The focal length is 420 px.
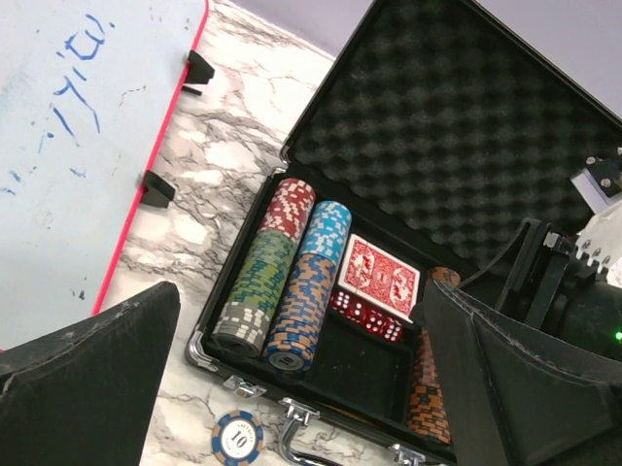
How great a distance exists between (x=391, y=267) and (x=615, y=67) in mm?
465

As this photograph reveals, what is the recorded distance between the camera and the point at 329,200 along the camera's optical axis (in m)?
0.42

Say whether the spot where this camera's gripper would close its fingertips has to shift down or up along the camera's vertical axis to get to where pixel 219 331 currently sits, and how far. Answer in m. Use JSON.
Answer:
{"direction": "down", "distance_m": 0.052}

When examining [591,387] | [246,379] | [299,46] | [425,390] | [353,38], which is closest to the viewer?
[591,387]

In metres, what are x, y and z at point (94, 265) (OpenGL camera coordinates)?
(-0.152, -0.023, -0.298)

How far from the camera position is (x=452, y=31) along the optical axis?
0.33m

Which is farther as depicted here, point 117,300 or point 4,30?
point 117,300

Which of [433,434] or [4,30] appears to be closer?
[4,30]

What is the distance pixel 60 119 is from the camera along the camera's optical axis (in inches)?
10.80

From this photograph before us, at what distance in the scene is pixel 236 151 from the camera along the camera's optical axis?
0.45m

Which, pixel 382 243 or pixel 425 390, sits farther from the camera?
pixel 382 243

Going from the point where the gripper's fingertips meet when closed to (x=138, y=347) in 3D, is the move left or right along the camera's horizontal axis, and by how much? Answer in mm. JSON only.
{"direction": "left", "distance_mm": 44}

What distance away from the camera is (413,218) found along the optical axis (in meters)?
0.46

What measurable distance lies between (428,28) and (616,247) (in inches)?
8.36

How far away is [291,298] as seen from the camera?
0.35 meters

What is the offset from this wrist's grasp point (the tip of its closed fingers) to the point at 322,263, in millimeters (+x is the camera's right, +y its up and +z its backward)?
(13, -7, -226)

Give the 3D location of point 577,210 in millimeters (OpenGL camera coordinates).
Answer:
(268, 23, -412)

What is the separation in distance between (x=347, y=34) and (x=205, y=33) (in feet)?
0.67

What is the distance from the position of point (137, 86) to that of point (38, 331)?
205 millimetres

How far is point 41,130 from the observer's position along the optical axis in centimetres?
26.0

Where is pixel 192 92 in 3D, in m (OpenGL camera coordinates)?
(-0.128, 0.152, -0.460)

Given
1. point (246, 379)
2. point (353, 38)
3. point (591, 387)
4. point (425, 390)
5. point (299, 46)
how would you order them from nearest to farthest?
point (591, 387) < point (246, 379) < point (353, 38) < point (425, 390) < point (299, 46)

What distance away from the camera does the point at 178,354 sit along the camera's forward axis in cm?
32.9

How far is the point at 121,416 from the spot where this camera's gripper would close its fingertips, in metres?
0.07

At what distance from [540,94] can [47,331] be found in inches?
15.99

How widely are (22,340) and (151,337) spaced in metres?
0.17

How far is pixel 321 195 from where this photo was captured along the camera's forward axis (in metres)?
0.42
